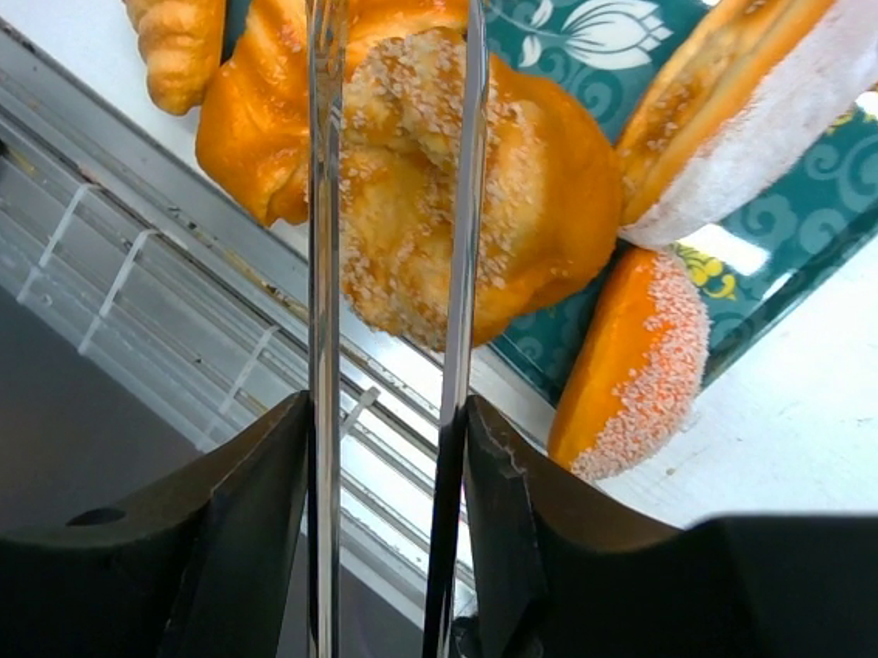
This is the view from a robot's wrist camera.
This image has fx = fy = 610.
Which horizontal direction in the frame leads the sesame bun at (805, 33) to the round bun at (552, 208)?
Left.
I need the sesame bun at (805, 33) at the teal floral tray at (592, 25). Do I move it left or right in the picture?
Left.
Determine whether the round bun at (552, 208) is down or up from the teal floral tray at (592, 25) in the image.
Down.
